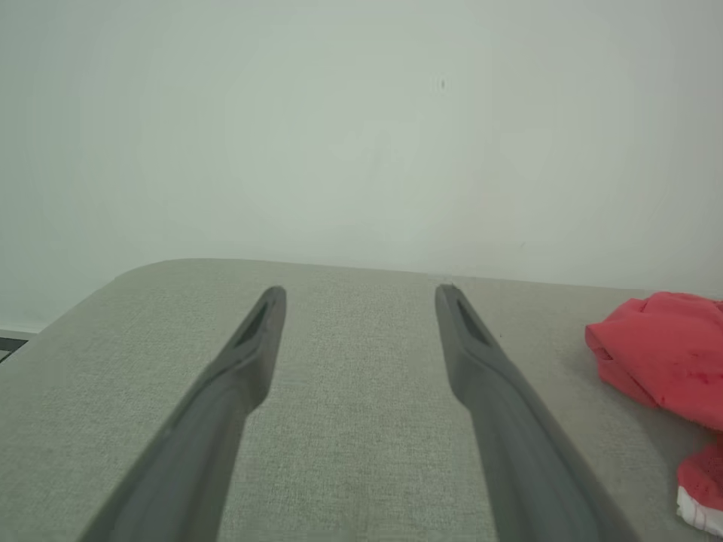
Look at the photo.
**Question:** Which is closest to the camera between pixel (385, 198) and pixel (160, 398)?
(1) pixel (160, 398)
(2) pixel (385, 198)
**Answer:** 1

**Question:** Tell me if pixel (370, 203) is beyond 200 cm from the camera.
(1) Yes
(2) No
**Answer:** 2

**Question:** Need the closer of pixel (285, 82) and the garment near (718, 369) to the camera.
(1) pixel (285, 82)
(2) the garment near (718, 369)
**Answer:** 2

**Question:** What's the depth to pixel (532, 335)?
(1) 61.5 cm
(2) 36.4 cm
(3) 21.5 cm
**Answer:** 2

